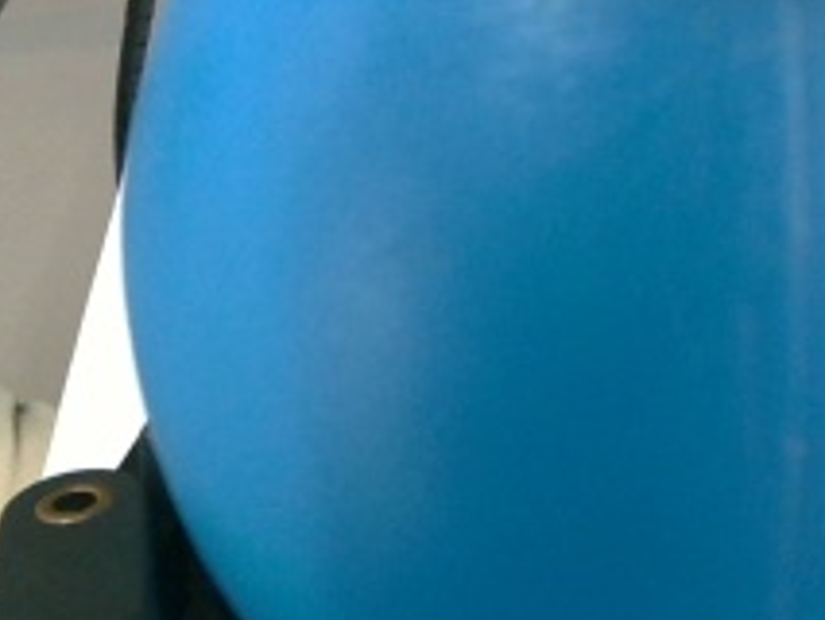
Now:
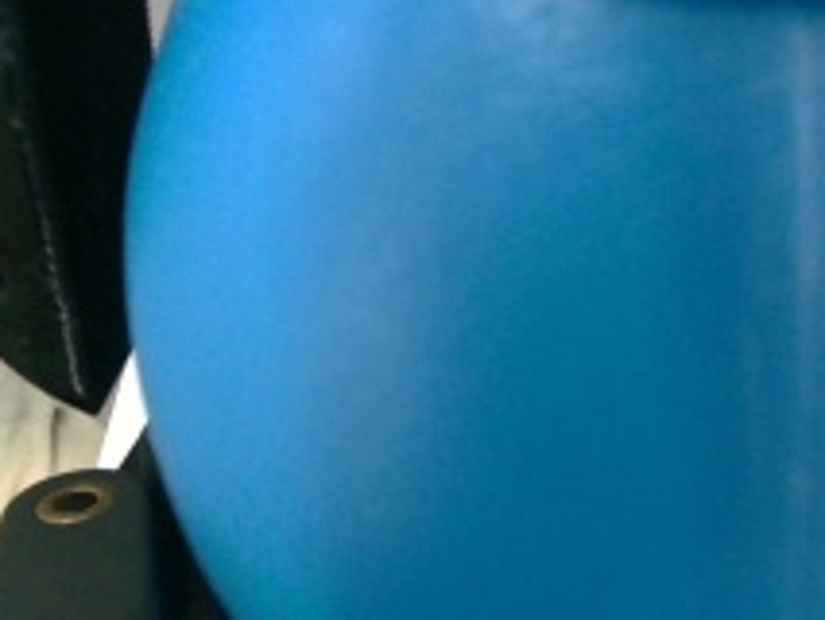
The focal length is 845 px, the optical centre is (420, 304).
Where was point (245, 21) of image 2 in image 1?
moved
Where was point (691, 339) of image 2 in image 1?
moved
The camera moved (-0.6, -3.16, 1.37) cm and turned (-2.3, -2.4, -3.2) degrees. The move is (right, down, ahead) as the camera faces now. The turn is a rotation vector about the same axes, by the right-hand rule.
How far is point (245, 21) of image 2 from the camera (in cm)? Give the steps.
In image 1: it moved, so can't triangulate
Estimated depth ≈ 5.8 cm
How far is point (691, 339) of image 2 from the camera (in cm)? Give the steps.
In image 1: it moved, so can't triangulate
Estimated depth ≈ 5.2 cm
